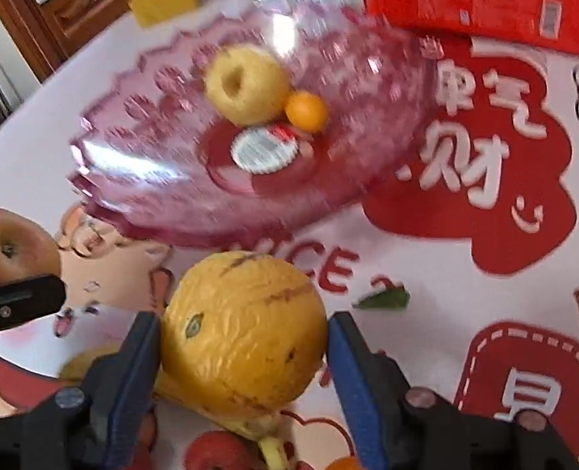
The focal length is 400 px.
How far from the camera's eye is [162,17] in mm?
532

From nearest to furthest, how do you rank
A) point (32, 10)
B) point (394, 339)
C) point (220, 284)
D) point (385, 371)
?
point (385, 371) < point (220, 284) < point (394, 339) < point (32, 10)

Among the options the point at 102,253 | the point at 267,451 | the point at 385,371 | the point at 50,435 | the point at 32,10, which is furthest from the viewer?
the point at 32,10

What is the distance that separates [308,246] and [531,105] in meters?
0.25

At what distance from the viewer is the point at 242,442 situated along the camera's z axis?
184 mm

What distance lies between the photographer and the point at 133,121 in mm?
317

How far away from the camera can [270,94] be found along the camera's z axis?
0.30 meters

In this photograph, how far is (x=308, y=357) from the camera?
112 millimetres

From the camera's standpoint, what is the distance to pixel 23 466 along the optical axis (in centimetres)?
5.1

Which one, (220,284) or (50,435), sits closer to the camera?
(50,435)

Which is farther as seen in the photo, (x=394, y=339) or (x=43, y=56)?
(x=43, y=56)

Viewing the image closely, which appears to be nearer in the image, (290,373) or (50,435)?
(50,435)

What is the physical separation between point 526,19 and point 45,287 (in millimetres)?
478

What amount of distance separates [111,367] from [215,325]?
0.103ft

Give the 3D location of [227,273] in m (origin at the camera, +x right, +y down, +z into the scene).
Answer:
(-0.018, 0.012, 0.118)

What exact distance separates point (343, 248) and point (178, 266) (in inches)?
4.61

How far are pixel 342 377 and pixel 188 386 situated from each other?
0.04m

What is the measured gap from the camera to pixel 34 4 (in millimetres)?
923

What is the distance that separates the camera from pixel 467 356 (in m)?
0.21

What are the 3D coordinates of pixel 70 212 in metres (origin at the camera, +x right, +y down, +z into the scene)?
(-0.202, -0.019, 0.330)

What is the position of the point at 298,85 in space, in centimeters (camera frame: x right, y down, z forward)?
(1.0, -13.7, 35.0)

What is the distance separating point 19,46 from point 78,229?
114.0 centimetres

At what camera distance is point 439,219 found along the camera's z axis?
262 mm
